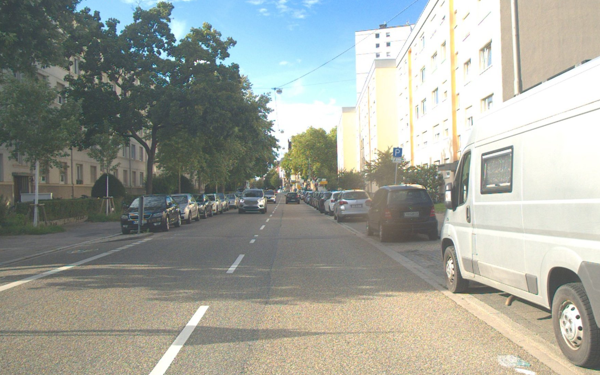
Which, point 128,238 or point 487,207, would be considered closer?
point 487,207

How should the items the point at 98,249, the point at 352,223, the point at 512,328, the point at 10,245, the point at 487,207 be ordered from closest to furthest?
the point at 512,328, the point at 487,207, the point at 98,249, the point at 10,245, the point at 352,223

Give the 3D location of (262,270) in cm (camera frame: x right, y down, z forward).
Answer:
(-73, 156, 1093)

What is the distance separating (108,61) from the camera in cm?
3621

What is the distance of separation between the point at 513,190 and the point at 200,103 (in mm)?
29841

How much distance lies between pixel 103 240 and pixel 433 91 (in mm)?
32947

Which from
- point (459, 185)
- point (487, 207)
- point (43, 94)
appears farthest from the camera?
point (43, 94)

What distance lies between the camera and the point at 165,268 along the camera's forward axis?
1091 cm

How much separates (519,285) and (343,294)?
2940 mm

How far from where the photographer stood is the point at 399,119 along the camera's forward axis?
65.4 meters

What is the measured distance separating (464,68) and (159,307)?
105ft

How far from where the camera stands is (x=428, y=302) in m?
7.54

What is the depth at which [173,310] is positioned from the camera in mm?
7168

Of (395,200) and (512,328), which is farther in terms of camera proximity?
(395,200)

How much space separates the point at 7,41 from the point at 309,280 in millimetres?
6954

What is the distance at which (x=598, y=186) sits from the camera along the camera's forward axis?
170 inches

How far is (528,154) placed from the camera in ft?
18.2

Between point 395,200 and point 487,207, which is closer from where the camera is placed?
point 487,207

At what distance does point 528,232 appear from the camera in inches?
218

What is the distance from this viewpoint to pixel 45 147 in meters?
22.3

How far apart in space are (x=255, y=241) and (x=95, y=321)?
34.6 feet

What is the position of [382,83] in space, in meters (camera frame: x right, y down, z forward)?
(9.74, -11.72, 65.65)

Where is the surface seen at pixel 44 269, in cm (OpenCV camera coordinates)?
(-515, 157, 1134)
